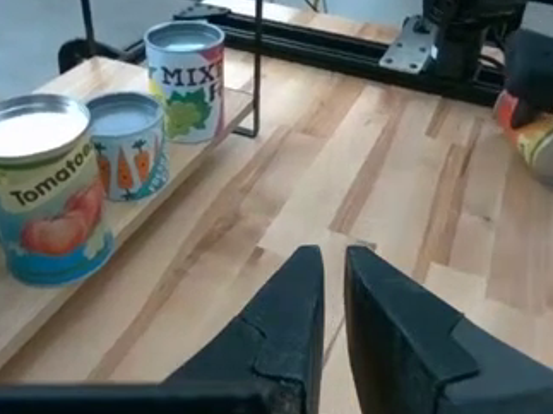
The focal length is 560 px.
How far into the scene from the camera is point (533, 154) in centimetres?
50.4

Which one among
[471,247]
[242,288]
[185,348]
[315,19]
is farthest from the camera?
[315,19]

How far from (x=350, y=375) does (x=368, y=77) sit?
0.424m

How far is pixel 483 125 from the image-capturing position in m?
0.610

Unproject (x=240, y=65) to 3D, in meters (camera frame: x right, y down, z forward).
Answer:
(-0.045, -0.179, 0.692)

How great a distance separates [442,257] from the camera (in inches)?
17.69

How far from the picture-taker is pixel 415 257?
448mm

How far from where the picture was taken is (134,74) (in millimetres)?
574

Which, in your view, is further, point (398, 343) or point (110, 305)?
point (110, 305)

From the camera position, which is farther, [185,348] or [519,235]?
[519,235]

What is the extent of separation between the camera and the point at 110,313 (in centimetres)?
39.4

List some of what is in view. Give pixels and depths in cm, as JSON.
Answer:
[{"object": "orange-and-red-labelled can", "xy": [550, 139], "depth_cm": 48.1}]

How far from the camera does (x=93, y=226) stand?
0.347 metres

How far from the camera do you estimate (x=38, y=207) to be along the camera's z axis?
311mm

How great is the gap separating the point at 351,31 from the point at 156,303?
1.753ft

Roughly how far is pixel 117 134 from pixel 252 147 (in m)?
0.195

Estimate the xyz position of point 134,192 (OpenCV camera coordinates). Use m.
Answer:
(-0.105, -0.011, 0.410)

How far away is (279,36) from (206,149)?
0.342 metres
